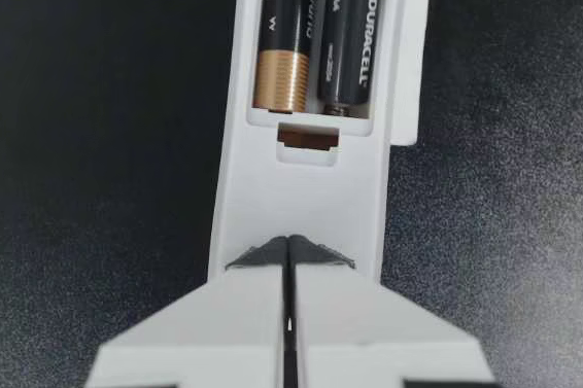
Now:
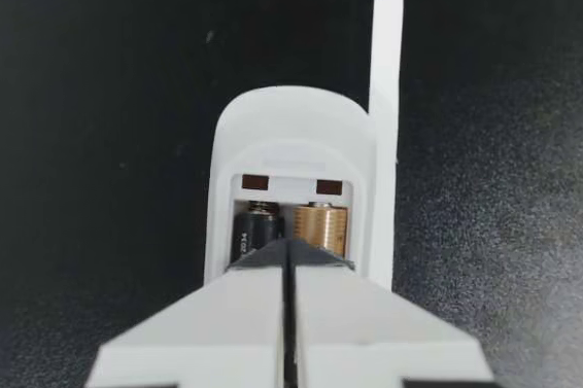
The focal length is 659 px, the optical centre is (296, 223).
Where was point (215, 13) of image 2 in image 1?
out of view
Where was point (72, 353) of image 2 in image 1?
[96, 80]
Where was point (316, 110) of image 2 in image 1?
out of view
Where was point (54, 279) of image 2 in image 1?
[76, 2]
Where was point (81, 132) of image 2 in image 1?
out of view
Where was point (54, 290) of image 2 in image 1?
[76, 14]
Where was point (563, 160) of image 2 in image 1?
out of view
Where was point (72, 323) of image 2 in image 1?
[96, 49]
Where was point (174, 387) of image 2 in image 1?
on the gripper
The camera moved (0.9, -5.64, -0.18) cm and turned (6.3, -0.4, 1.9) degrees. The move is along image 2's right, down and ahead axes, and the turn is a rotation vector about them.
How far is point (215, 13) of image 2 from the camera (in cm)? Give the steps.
Match in image 1: out of view, so can't triangulate
Estimated depth: about 19.8 cm
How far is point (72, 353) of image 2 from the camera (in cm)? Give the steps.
Match in image 1: (96, 80)
Lens distortion: small
Corrected for the turn = (96, 80) rotated by (-6.3, 0.4, -1.9) degrees = (101, 161)
Parallax in y = 161 - 353 = -192 px
Pixels from centre = 161 - 223 = -62 px
Depth = (focal length * move down - pixels from centre * move ahead) / parallax = (659 * (-5.64) - (-62) * (-0.18)) / (-192) = (-3716.76 - 11.16) / (-192) = -3727.92 / (-192) = 19.4 cm
